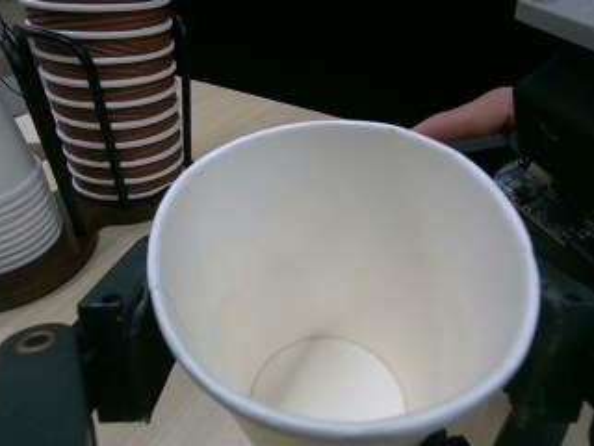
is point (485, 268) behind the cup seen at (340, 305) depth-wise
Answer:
No
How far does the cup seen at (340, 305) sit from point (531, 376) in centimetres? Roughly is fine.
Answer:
Around 7 centimetres.
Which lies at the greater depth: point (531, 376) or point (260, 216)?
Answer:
I'd go with point (260, 216).
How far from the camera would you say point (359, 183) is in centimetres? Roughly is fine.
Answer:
10 centimetres.
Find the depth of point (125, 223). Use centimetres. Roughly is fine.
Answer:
Its depth is about 29 centimetres.
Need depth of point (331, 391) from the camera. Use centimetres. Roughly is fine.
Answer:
14 centimetres or so.
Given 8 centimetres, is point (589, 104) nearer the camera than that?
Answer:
No
